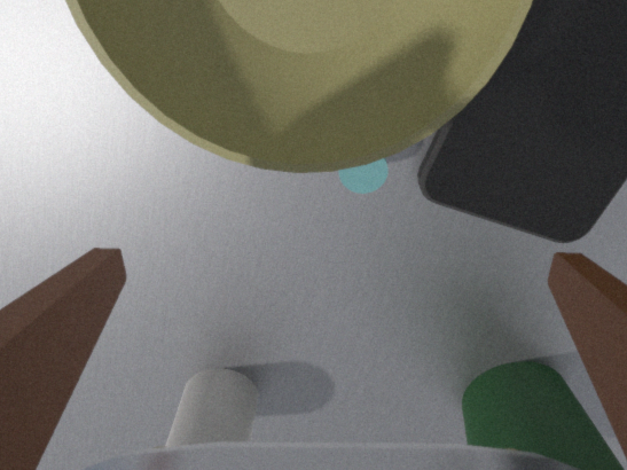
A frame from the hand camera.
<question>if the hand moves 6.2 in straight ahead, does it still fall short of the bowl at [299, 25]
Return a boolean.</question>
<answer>false</answer>
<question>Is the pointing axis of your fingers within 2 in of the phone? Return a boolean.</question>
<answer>false</answer>
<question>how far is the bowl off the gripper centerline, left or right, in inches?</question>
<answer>0.5 in left</answer>
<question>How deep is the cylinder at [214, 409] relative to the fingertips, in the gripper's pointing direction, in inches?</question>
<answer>2.3 in</answer>
